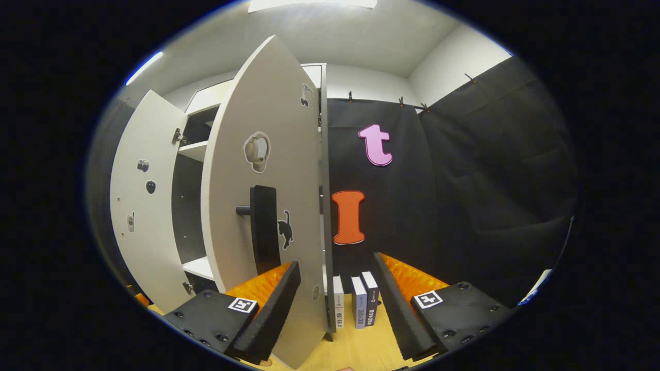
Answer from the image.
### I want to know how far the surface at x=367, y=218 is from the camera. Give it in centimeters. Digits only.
81.1

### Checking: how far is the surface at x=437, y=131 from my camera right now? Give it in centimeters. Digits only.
81.0

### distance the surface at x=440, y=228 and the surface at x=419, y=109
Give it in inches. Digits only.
36.6

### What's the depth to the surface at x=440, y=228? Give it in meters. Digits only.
0.774

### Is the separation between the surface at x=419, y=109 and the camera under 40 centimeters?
No

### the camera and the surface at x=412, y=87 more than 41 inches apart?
Yes

